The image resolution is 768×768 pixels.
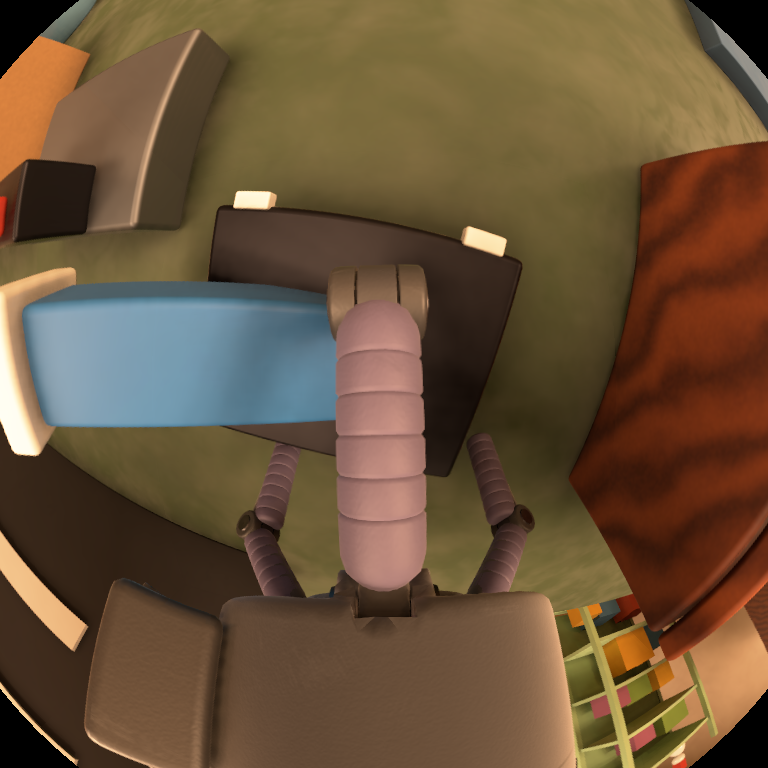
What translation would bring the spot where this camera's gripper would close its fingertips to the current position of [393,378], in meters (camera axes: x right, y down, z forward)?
(0.002, -0.008, -0.092)

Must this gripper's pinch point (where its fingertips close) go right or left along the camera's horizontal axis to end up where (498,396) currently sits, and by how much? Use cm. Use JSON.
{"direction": "right", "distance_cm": 6.5}

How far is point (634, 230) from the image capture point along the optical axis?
4.39 inches

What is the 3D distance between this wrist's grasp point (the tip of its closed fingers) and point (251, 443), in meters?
0.102

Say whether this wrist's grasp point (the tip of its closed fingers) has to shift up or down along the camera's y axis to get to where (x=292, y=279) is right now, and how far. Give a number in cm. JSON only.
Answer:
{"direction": "up", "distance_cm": 4.5}

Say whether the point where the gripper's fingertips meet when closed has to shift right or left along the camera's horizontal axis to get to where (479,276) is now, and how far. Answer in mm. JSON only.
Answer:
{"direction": "right", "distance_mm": 34}

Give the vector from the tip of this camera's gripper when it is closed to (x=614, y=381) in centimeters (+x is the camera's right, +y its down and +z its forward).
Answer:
(13.8, -0.9, 0.7)

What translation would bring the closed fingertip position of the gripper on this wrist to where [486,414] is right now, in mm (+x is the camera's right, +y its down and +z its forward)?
(59, 10, 28)

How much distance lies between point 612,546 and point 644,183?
0.208 metres

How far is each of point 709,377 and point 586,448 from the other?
3.97 inches

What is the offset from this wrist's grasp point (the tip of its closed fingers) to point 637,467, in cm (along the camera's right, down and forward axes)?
(13.4, 3.6, -2.2)

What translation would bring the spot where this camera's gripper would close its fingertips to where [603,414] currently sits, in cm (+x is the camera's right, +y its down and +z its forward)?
(13.6, 1.2, 1.4)

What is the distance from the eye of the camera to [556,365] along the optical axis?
0.483 feet

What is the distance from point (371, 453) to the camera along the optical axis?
0.039 metres

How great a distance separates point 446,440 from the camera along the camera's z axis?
0.399ft

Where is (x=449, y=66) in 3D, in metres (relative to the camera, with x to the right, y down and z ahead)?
(0.034, -0.164, 0.086)

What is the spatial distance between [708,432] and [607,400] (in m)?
0.077

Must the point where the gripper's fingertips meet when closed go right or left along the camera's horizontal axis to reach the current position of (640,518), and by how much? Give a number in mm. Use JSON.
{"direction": "right", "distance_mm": 131}

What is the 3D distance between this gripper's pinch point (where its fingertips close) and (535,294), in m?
0.095

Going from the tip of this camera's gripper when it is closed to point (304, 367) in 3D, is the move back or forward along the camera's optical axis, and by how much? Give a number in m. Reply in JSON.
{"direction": "back", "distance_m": 0.047}
